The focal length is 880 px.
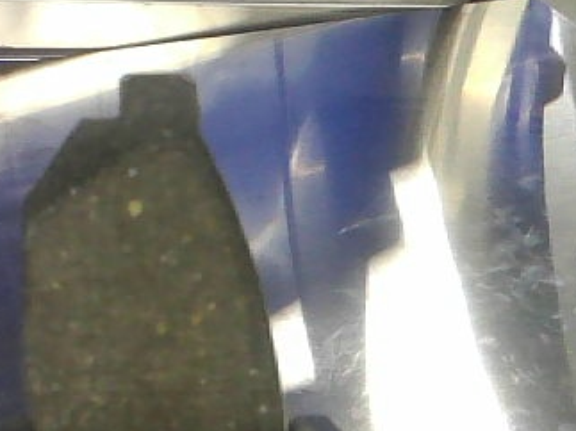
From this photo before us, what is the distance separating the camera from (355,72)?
0.709 metres

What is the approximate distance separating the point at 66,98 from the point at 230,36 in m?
0.166

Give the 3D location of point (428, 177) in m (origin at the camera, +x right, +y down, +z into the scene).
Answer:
(0.092, -0.025, 0.606)

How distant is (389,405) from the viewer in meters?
0.446

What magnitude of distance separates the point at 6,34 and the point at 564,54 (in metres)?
0.447

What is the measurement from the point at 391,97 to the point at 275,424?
58.7cm

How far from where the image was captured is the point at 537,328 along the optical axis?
1.658 ft

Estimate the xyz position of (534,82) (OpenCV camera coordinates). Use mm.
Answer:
(187, -101, 723)

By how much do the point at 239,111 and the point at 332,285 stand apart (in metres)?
0.187

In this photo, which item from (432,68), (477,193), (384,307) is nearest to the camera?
(384,307)

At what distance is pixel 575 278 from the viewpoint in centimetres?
54.4

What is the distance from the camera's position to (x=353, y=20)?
2.560 ft

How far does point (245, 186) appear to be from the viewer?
1.871 ft

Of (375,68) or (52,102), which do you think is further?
(375,68)

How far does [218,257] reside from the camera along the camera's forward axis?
0.112m

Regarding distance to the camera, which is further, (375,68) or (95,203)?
(375,68)

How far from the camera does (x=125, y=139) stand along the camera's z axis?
0.114 meters

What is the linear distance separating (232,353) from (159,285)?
0.042 feet

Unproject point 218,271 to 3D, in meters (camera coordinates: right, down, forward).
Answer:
(-0.009, 0.007, 0.112)

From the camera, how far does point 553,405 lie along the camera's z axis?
46.4 centimetres

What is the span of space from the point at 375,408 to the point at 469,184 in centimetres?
21.3

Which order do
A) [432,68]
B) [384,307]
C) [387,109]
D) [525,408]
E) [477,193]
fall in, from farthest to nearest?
[432,68]
[387,109]
[477,193]
[384,307]
[525,408]

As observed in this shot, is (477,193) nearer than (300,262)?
No
